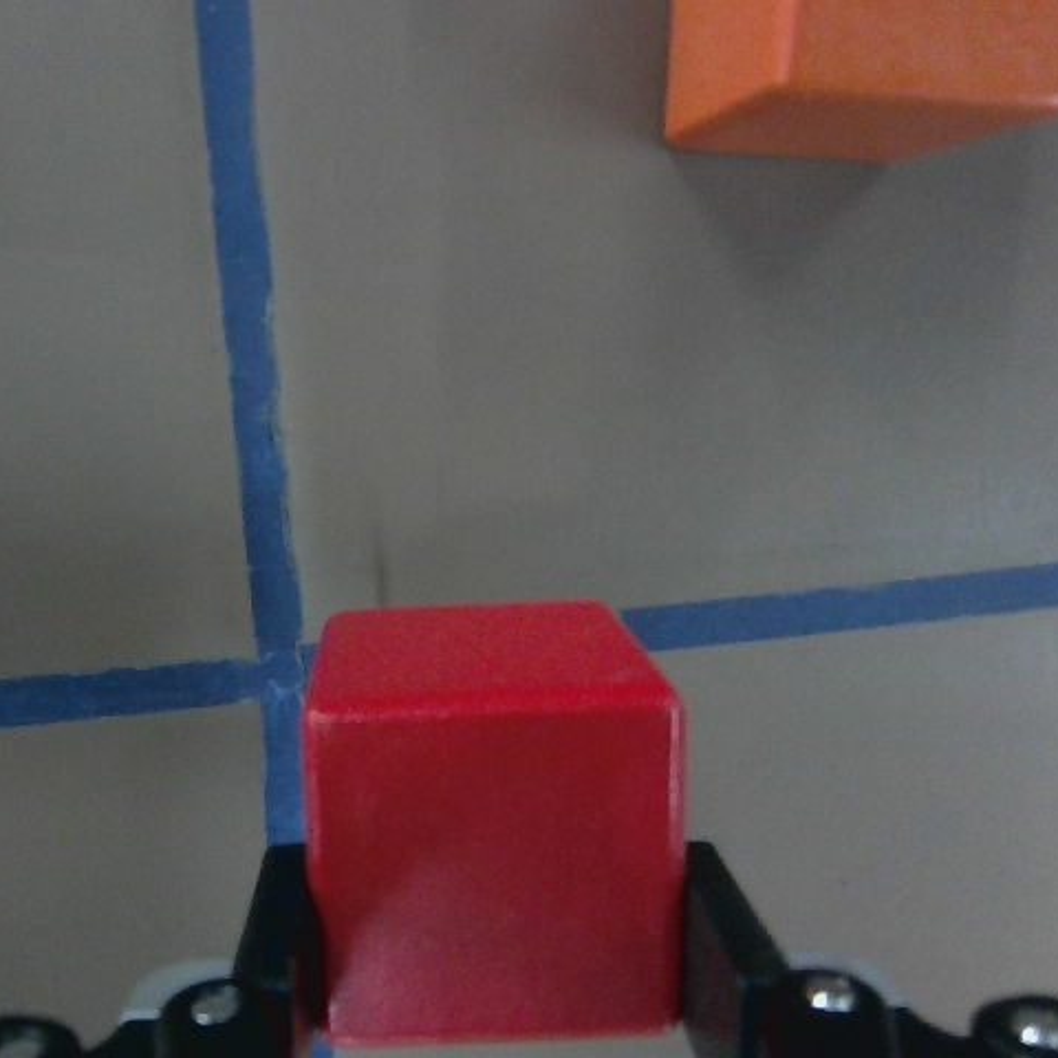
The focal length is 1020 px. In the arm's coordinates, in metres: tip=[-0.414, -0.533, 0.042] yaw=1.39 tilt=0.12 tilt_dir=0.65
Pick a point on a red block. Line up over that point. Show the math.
Red block: at (497, 748)
Where the gripper would land: (486, 898)
Offset right in the picture ≈ -0.002 m
Offset up in the picture ≈ 0.033 m
Picture right, in the arm's axes = (cos(yaw), sin(yaw)) = (cos(1.39), sin(1.39)) = (0.180, 0.984)
Picture up, in the arm's axes = (-sin(yaw), cos(yaw)) = (-0.984, 0.180)
Move = offset right × picture right + offset up × picture up = -0.002 × (0.180, 0.984) + 0.033 × (-0.984, 0.180) = (-0.033, 0.004) m
Target = tip + move = (-0.414, -0.533) + (-0.033, 0.004) = (-0.447, -0.529) m
Length of the move = √((-0.033)² + 0.004²) = 0.033 m
Already lined up (within 0.02 m)? 0.033 ≥ 0.02, so no
